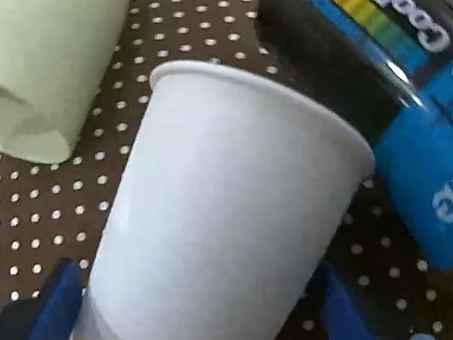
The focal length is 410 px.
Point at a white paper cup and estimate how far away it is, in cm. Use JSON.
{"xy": [242, 177], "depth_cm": 8.3}
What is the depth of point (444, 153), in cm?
9.2
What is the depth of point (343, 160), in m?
0.087
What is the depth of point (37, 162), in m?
0.182
